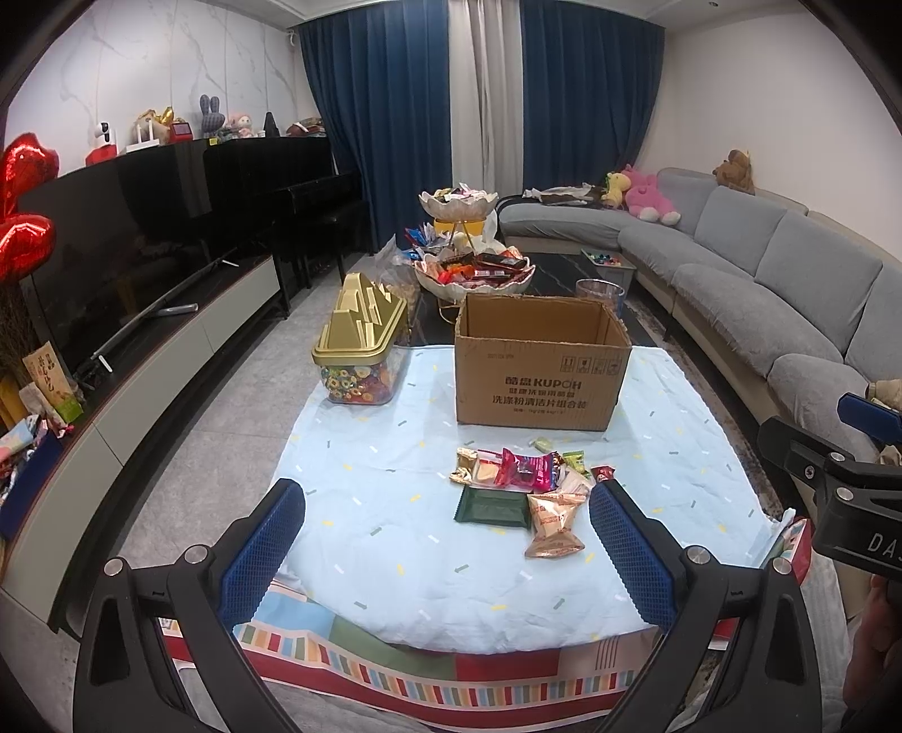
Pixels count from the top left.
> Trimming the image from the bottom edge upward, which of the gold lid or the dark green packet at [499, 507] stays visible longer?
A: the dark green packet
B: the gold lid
B
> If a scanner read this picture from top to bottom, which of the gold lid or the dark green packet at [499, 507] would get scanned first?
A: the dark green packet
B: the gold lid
B
